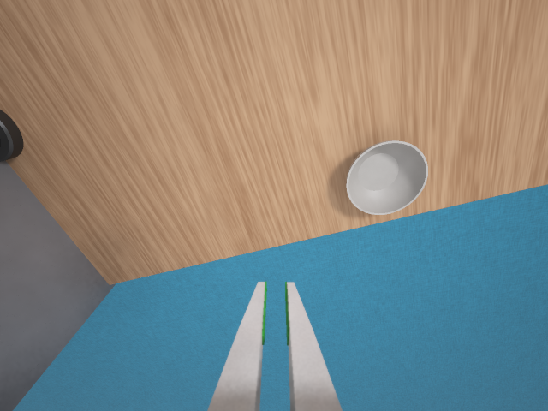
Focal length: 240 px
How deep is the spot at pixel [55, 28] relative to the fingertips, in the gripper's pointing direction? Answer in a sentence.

The spot at pixel [55, 28] is 28.8cm ahead.

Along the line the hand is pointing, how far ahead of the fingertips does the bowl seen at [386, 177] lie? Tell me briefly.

Roughly 27.8cm ahead of the tips.

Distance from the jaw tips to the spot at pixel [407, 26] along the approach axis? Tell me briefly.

Roughly 28.1cm ahead of the tips.

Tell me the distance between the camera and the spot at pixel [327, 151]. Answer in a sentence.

The camera is 38.4cm from the spot at pixel [327, 151].

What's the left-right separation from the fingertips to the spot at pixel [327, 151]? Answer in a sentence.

It's 8.1cm right.

